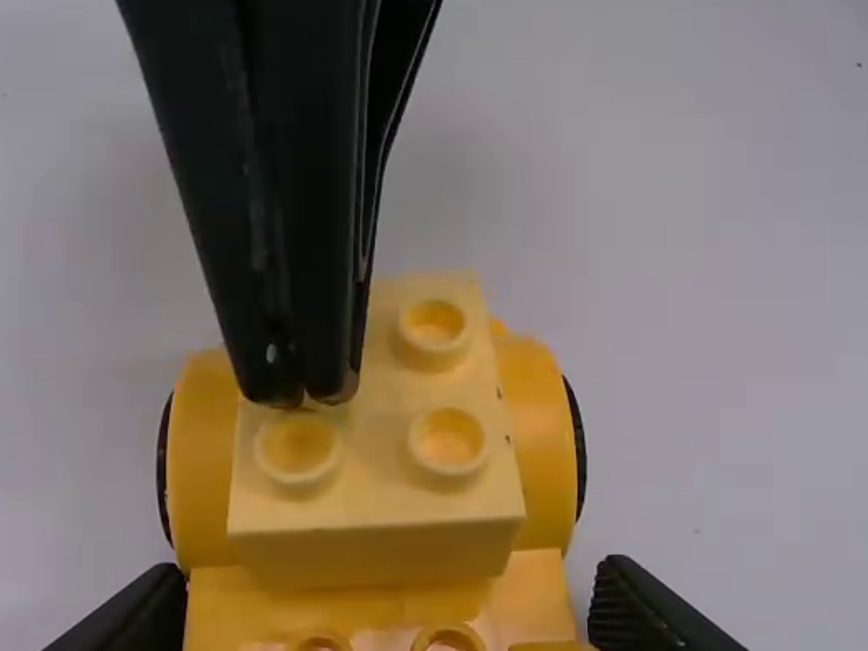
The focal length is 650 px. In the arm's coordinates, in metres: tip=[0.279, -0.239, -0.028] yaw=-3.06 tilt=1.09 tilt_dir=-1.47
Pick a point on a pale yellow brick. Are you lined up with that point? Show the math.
Pale yellow brick: pixel (375, 512)
Spot straight below the gripper: (392, 596)
Offset right in the image ~ 0.000 m
Offset up in the image ~ -0.002 m
Image right, in the arm's axes = (cos(yaw), sin(yaw)) = (cos(-3.06), sin(-3.06)) = (-0.997, -0.082)
Image up, in the arm's axes = (-sin(yaw), cos(yaw)) = (0.082, -0.997)
Move = offset right * image right + offset up * image up = 0.000 * (-0.997, -0.082) + (-0.002) * (0.082, -0.997) = (0.000, 0.002) m
Target = tip + move = (0.279, -0.239) + (0.000, 0.002) = (0.279, -0.237) m
Distance to move = sqrt(0.000**2 + 0.002**2) = 0.002 m
Lined up (within 0.02 m)? 0.002 < 0.02, so yes
